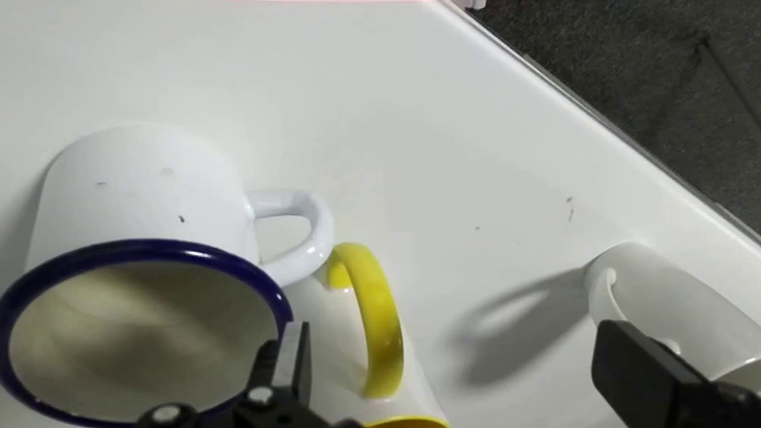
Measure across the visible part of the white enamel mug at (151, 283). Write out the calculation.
True size ≈ 11.1 cm
Endpoints: (82, 423), (218, 151)
Apparent size = √((218 − 82)² + (423 − 151)²) = 304 px
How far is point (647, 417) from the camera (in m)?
0.132
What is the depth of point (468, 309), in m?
0.341
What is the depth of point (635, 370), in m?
0.139
